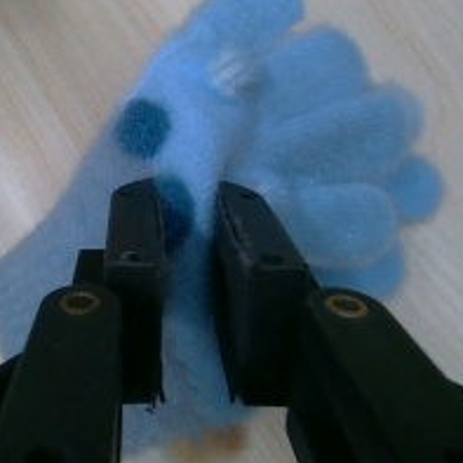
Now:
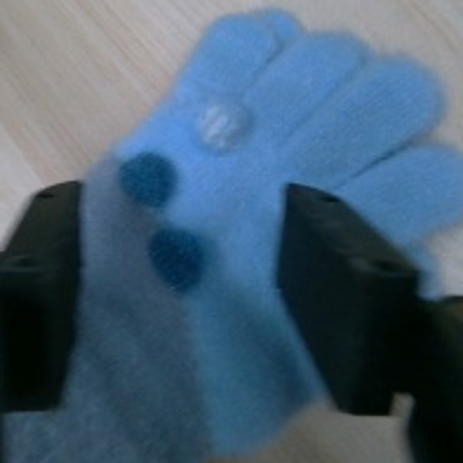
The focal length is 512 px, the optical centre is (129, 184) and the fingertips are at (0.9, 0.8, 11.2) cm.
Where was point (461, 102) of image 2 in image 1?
[435, 121]
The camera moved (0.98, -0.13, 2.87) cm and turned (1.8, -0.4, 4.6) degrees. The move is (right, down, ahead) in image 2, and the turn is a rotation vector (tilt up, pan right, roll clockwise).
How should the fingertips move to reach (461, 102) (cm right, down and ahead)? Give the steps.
In image 1: (435, 121)
Lens distortion: small
Without the rotation = (435, 121) rotated by (-1.8, 0.4, -4.6) degrees = (433, 113)
Shift in x = 433 - 461 = -28 px
Pixels from centre = 433 - 129 = 304 px
Depth = (focal length * move right - pixels from centre * move ahead) / shift = (512 * 0.98 - 304 * 2.87) / (-28) = (501.76 - 872.48) / (-28) = -370.72 / (-28) = 13.2 cm
Right of the camera ~ 8.7 cm
Down from the camera ~ -2.2 cm
Offset = (right, down, depth) - fingertips = (8.7, -2.2, 13.2) - (0.9, 0.8, 11.2) = (7.8, -3.0, 2.0) cm
Is that point where the fingertips would close? no
